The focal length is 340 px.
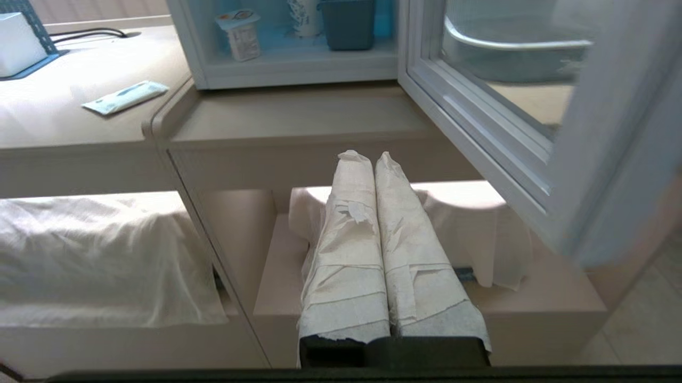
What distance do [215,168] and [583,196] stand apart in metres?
0.476

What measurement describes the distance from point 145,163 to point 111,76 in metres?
0.328

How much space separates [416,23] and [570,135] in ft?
0.977

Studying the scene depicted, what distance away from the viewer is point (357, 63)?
556 mm

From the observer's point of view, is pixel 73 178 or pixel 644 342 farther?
pixel 644 342

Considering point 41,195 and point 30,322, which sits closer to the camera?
point 41,195

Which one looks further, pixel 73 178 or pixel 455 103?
pixel 73 178

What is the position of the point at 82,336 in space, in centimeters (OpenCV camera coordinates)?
(-68.6, 37.8, 90.8)

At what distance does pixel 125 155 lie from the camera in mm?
524

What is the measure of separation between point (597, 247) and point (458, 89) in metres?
0.218

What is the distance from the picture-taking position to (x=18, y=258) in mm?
865

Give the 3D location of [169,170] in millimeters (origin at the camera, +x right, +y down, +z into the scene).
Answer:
(-276, -37, 550)

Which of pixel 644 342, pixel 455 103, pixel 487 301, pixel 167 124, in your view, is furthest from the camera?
pixel 644 342

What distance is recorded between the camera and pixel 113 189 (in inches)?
22.58

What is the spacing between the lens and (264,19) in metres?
0.678

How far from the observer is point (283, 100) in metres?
0.566

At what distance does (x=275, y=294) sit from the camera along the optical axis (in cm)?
87.0

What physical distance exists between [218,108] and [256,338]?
2.031 ft

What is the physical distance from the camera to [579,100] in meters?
0.223

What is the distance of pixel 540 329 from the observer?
832mm

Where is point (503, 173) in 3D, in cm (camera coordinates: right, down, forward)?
(14.6, -1.8, 31.3)

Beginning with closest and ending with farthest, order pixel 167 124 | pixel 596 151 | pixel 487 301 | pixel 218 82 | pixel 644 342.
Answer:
pixel 596 151
pixel 167 124
pixel 218 82
pixel 487 301
pixel 644 342

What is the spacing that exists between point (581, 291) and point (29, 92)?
127.9 centimetres
